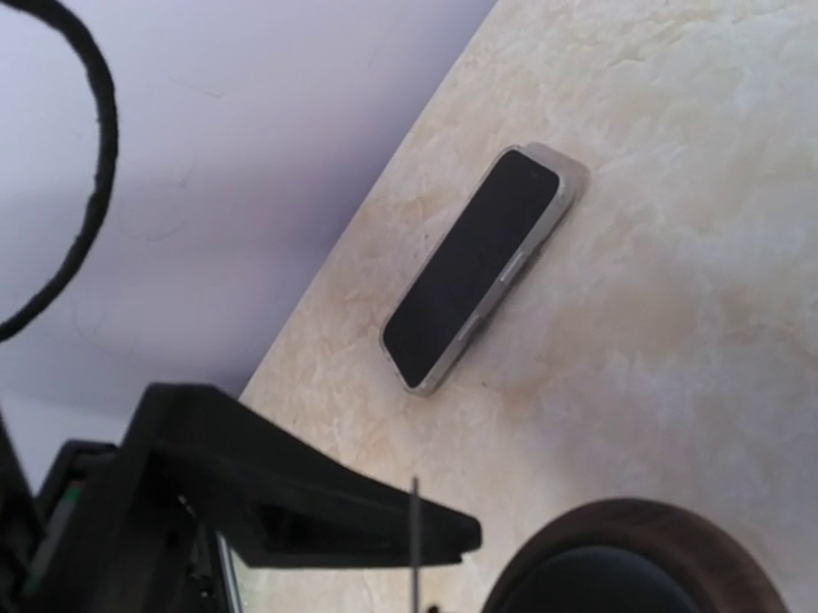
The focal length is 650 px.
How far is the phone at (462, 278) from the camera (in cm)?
37.8
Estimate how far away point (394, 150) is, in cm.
58.4
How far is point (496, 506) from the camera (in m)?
0.298
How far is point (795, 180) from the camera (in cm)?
23.7
